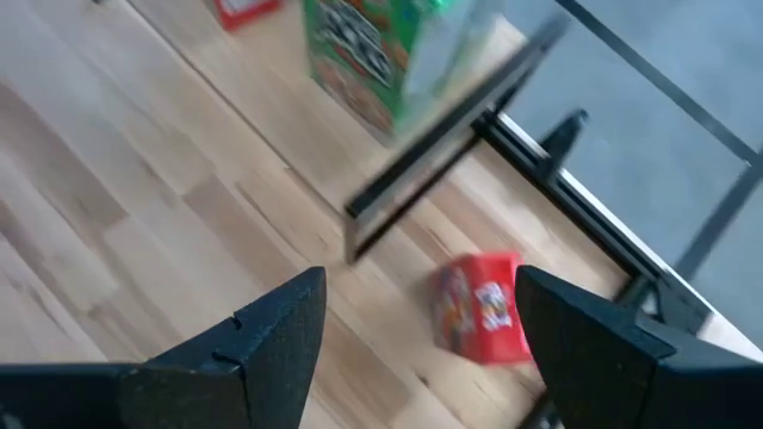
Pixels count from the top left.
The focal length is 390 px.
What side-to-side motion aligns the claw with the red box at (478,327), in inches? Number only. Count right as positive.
+1.9
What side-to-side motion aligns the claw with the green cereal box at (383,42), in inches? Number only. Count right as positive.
-0.5
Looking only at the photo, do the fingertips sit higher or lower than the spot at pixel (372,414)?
higher
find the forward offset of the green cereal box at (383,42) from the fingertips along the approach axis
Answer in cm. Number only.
8.9
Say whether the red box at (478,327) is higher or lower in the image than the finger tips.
lower
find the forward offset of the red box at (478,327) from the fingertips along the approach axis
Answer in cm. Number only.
11.6
